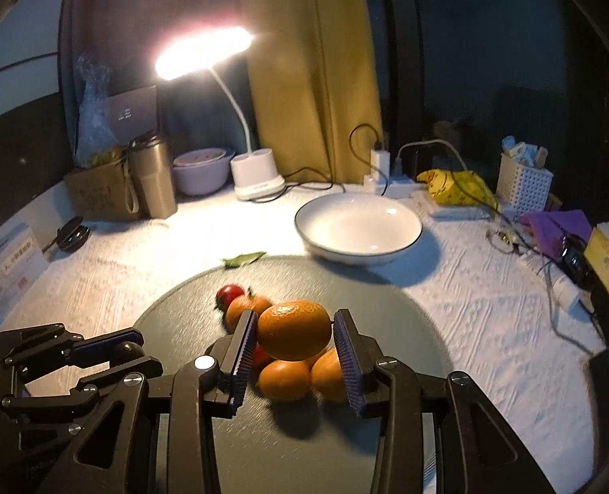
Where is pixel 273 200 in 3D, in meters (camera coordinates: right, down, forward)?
(-0.059, -0.089, 0.470)

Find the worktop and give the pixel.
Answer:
[117,269]

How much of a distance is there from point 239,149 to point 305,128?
0.500ft

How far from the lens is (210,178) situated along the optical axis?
1.566 feet

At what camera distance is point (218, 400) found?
0.061m

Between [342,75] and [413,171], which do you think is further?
[413,171]

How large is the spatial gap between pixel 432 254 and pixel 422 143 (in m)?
0.221

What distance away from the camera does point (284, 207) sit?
0.442m

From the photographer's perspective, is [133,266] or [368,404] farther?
[133,266]

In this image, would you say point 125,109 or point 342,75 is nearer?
point 342,75

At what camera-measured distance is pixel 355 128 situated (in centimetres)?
44.4

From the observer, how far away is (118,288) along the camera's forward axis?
0.271m

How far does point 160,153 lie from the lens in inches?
14.35

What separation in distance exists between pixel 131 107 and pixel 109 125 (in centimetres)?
7.1

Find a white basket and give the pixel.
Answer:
[524, 185]

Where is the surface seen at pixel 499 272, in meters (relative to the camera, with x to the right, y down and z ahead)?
(0.263, 0.032, 0.258)

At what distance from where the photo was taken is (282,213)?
16.63 inches

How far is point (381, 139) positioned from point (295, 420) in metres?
0.479

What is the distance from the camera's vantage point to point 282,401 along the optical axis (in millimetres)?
153

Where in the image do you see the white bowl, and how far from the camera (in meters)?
[359,228], 0.356 meters
